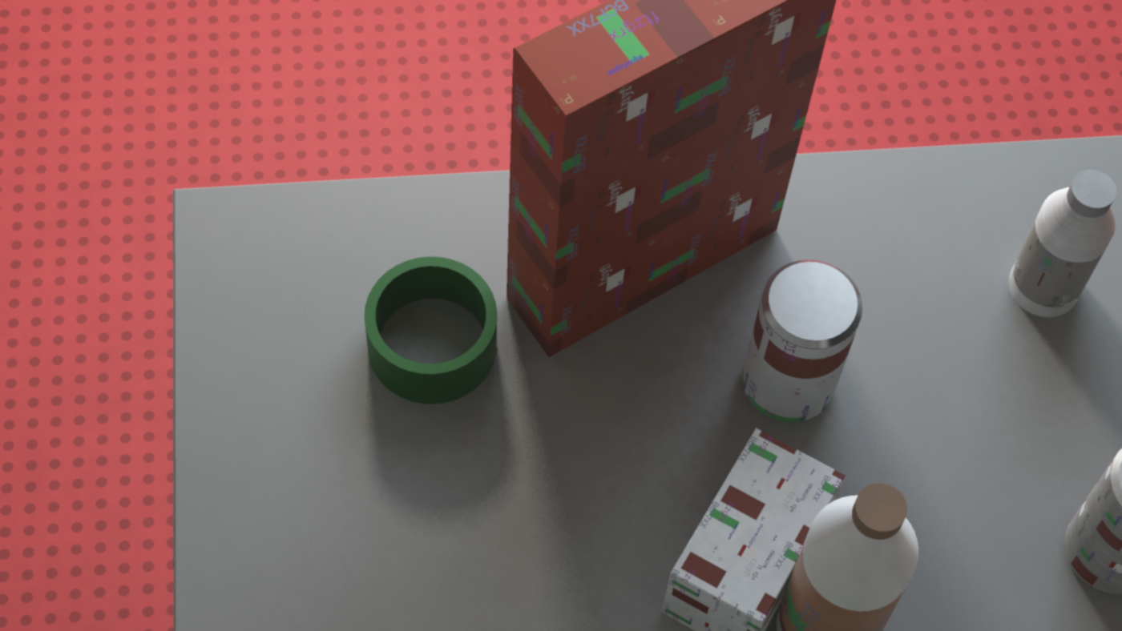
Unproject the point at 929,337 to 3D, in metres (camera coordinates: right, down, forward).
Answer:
(0.263, 0.016, 1.455)

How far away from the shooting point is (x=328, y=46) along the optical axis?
7.628 feet

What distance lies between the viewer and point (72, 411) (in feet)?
6.896

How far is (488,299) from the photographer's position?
55.22 inches

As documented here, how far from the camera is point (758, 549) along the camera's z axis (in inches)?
51.00

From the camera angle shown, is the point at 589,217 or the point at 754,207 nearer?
the point at 589,217

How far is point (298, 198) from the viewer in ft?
4.889

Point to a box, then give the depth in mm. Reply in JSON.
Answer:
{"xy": [750, 539], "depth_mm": 1299}

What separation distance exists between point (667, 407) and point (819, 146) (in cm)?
92.6

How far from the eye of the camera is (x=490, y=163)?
2260 mm

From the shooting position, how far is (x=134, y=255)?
218.9cm

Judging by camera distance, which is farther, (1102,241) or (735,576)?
(1102,241)

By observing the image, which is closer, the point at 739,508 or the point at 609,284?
the point at 739,508

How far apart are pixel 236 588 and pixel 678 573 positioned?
0.297 m

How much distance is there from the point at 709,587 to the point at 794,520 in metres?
0.072

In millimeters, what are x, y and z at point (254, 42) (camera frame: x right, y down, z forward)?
(-350, -312, 2324)

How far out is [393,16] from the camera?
2.348 meters

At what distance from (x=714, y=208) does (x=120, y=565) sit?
35.19 inches
